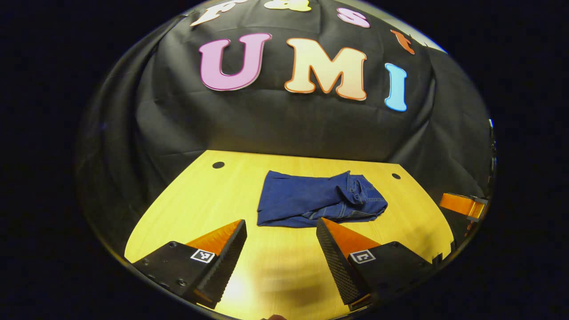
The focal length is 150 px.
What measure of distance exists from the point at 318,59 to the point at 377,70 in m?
0.272

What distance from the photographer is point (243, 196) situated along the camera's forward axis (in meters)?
0.417

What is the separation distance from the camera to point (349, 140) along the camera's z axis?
58.8cm

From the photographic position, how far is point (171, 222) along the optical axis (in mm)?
280

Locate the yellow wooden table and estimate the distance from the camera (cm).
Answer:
(191, 200), 37.0 cm

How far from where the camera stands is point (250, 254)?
0.824 feet

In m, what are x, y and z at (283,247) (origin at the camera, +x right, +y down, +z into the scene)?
(-0.001, 0.223, 0.275)

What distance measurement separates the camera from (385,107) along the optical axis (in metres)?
0.479

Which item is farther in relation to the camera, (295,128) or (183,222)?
(295,128)

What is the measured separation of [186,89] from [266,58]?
0.374 metres

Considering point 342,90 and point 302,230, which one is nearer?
point 302,230

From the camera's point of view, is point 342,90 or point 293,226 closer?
point 293,226

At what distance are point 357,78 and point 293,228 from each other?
0.636 metres

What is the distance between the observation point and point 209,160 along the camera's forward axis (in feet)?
1.898

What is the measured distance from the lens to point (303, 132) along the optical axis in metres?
0.575

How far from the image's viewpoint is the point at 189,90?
44.1cm

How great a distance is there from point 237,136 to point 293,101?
295 mm

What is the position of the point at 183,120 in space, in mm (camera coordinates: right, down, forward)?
(-471, -225, 519)
